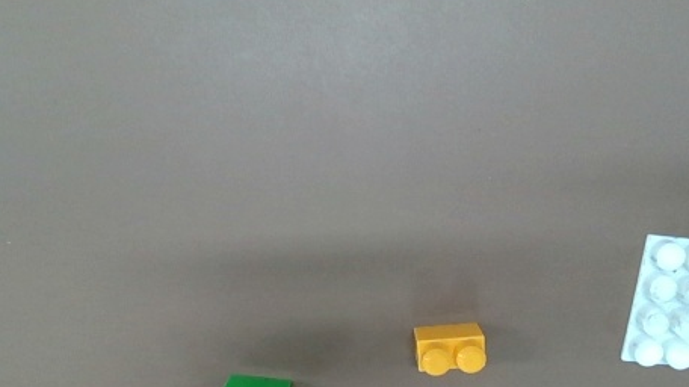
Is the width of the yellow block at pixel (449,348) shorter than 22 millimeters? no
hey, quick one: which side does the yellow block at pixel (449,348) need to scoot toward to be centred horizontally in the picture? left
